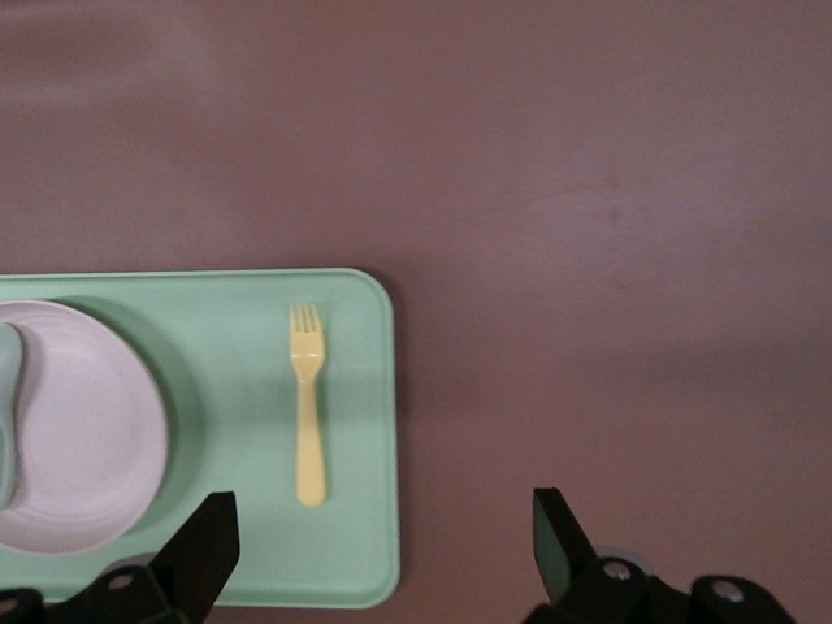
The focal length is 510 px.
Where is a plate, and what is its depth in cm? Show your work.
Pixel: (91, 410)
Opposite edges: (17, 427), (165, 427)
Size in the image = 165 - 17 = 148 px
Actual size ≈ 11.9 cm
Depth = focal length * actual size / size in the image = 510 * 11.9 / 148 = 41.0 cm
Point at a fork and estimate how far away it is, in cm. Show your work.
Pixel: (307, 350)
Opposite edges: (307, 304), (308, 506)
Size in the image = sqrt((308 - 307)^2 + (506 - 304)^2) = 202 px
Actual size ≈ 15.7 cm
Depth = focal length * actual size / size in the image = 510 * 15.7 / 202 = 39.6 cm
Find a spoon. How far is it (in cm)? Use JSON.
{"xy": [9, 338], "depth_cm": 37.2}
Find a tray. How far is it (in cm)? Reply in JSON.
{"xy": [209, 330], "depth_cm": 37.8}
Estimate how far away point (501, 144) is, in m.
0.352
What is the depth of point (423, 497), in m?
0.389
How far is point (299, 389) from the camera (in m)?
0.379
